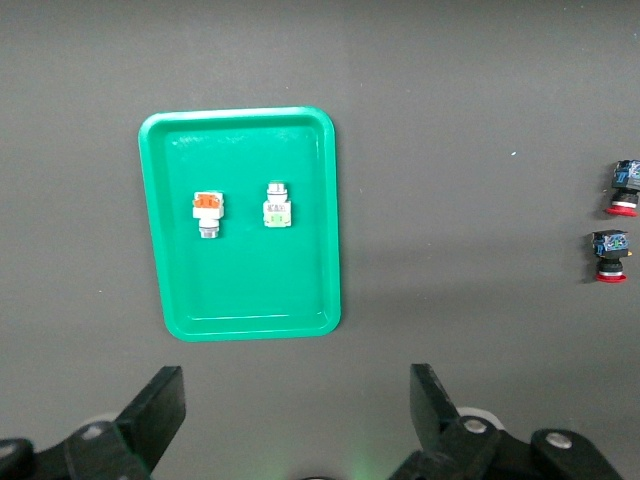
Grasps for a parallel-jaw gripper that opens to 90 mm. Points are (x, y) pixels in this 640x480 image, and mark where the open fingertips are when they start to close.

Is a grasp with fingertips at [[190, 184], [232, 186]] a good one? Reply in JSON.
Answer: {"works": false, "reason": "slips"}

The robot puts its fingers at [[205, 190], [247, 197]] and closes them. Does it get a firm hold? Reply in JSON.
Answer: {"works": false, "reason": "finger_hits_object"}

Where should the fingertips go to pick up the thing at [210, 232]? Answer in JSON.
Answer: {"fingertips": [[190, 212], [231, 215]]}

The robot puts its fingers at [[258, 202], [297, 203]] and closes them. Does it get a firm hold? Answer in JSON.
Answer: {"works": true}

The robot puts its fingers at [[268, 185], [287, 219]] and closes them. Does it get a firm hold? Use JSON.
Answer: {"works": false, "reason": "finger_hits_object"}

